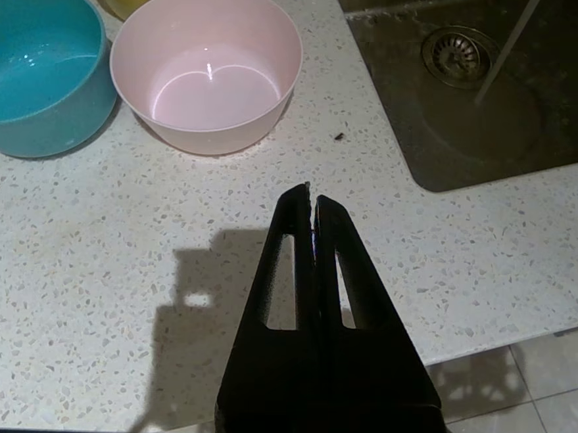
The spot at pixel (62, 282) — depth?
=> 24cm
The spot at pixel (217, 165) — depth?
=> 28cm
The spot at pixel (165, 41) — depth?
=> 31cm
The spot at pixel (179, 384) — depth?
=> 22cm
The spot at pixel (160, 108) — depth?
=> 30cm
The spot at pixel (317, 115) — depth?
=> 30cm
